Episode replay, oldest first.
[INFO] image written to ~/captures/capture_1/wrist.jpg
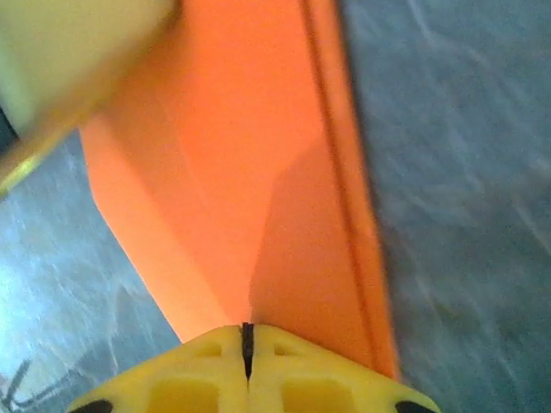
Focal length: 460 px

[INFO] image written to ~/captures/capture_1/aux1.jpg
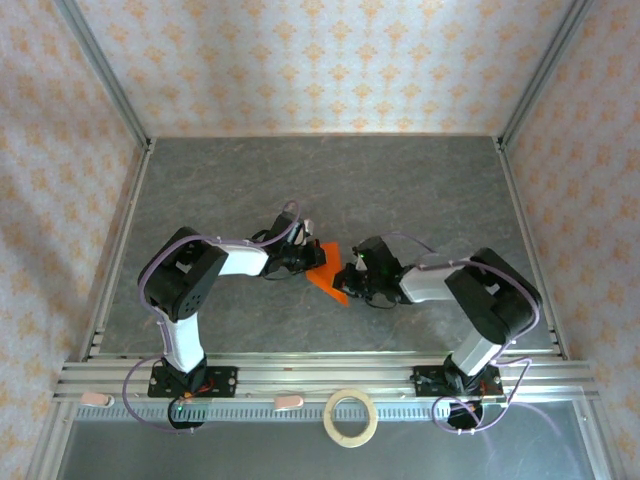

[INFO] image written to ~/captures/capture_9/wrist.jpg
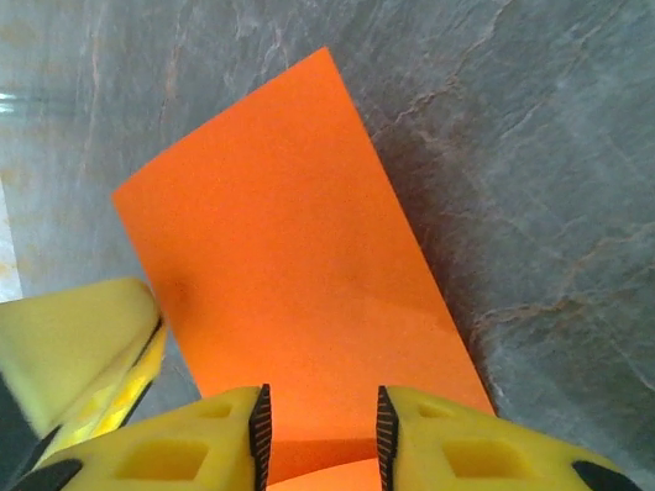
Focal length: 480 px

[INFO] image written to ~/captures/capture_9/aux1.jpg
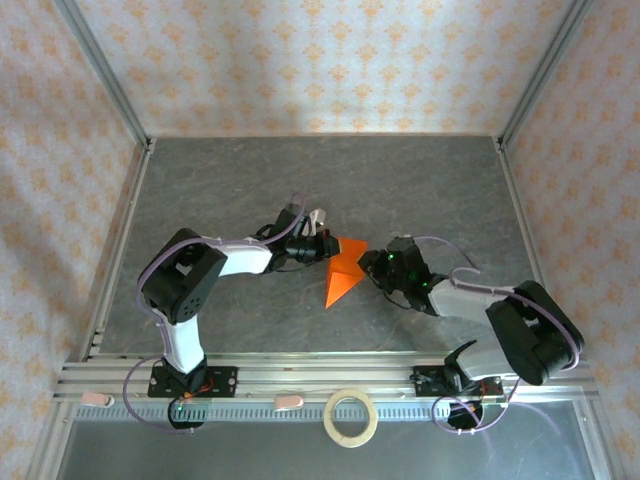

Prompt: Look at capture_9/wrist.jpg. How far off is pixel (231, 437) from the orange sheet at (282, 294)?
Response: 6.0 cm.

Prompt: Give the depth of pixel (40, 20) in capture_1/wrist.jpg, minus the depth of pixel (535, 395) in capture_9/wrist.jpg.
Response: -3.8 cm.

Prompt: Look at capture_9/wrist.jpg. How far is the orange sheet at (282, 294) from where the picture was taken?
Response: 13.0 cm.

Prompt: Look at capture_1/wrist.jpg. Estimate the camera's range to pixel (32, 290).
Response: 21.3 cm.

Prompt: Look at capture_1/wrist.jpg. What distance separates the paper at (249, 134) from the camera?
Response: 8.1 cm.

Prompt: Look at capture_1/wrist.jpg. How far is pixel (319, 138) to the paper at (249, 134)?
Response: 1.5 cm.

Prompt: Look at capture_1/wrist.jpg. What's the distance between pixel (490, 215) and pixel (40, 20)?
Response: 7.0 cm.

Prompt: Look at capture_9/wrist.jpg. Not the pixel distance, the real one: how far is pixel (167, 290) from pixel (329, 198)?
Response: 6.4 cm.

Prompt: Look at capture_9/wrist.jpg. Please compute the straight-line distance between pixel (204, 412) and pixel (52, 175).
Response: 41.5 cm.

